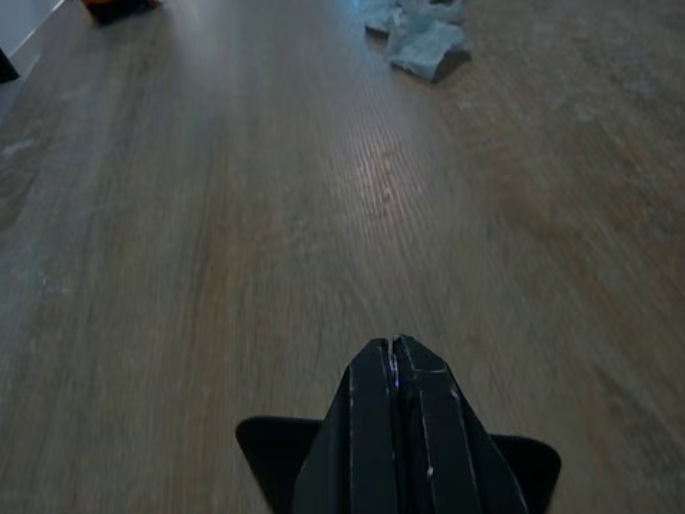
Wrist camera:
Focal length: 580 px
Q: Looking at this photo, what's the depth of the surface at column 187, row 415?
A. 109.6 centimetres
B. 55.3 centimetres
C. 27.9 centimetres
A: C
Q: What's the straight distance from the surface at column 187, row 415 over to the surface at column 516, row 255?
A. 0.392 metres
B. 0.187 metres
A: B
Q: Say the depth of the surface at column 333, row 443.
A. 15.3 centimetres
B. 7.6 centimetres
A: B
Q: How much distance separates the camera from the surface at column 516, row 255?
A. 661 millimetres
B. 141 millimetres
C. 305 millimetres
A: C
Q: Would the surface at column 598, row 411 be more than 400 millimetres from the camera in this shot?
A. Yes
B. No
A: B
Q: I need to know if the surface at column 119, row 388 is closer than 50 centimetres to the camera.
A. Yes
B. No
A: A
